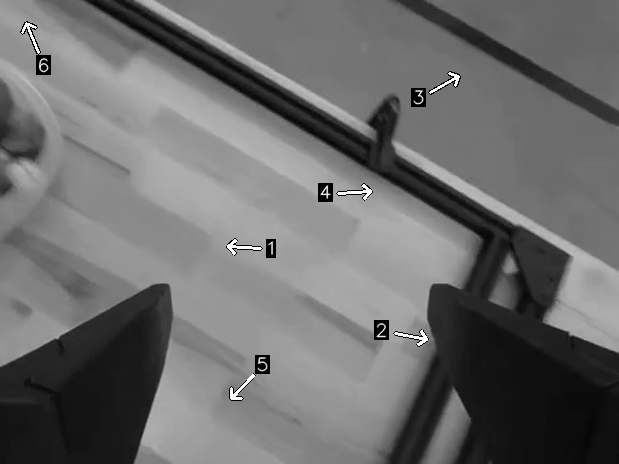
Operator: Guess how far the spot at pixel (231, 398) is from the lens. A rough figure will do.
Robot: 0.35 m
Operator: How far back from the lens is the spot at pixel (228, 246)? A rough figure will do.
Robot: 0.38 m
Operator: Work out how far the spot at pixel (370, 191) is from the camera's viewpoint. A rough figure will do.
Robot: 0.42 m
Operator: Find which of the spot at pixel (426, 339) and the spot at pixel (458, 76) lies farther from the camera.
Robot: the spot at pixel (458, 76)
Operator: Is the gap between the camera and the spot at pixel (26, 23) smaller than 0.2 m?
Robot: no
